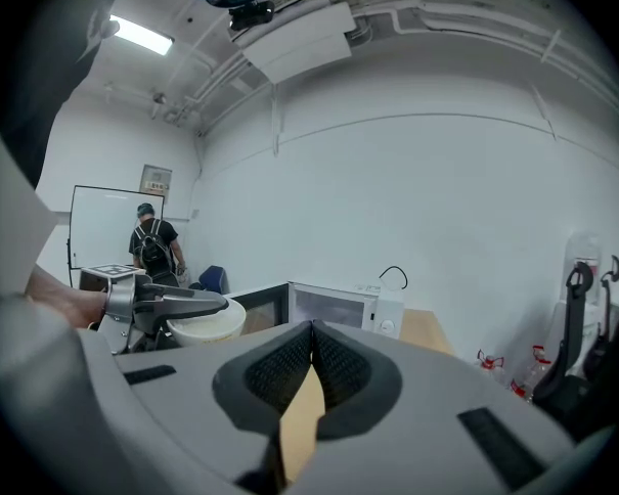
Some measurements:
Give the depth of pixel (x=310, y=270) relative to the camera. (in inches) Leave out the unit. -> 45.1
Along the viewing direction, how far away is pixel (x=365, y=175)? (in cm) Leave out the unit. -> 93.5
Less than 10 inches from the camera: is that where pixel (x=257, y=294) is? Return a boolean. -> False
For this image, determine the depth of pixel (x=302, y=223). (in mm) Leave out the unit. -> 1166
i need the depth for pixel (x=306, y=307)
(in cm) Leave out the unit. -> 59.9
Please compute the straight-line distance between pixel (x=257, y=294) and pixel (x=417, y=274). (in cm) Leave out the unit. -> 88.6
